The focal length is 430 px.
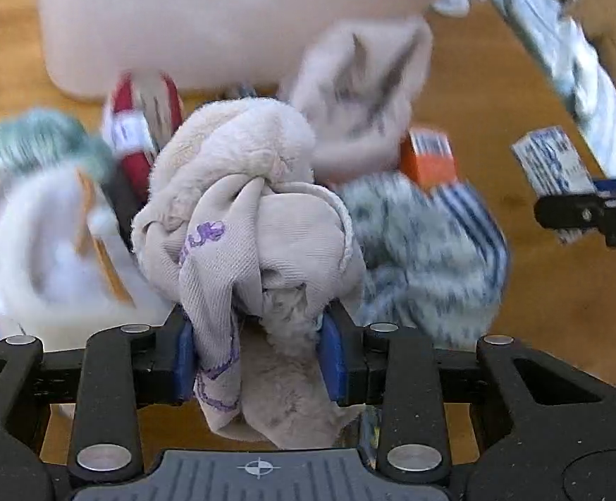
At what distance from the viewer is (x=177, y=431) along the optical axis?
209 mm

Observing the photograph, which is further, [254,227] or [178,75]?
[178,75]

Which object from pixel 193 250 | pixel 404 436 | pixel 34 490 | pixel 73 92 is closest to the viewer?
pixel 34 490

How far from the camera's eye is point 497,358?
3.30 inches

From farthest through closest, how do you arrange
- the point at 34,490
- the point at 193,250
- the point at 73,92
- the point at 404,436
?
the point at 73,92, the point at 193,250, the point at 404,436, the point at 34,490

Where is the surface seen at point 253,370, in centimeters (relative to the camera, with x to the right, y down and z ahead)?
(-1.5, 3.5, 12.4)

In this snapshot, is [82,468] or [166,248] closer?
[82,468]

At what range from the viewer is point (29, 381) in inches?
2.73

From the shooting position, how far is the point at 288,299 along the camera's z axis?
0.115 metres

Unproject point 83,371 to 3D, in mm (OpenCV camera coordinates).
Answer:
(-42, 24, 73)

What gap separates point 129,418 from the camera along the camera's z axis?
2.52 inches

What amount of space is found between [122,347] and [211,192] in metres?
0.049

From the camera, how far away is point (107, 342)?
0.275 ft

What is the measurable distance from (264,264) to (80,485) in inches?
2.80

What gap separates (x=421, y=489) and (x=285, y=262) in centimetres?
6.9

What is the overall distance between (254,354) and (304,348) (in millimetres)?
15

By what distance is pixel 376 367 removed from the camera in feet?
0.296

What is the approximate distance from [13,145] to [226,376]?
0.174 metres

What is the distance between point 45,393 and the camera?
3.00 inches

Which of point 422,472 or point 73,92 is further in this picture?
point 73,92

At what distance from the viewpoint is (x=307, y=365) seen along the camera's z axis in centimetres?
12.5

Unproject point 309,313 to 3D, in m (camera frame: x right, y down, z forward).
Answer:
(0.001, 0.017, 0.116)

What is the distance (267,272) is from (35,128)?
0.169m
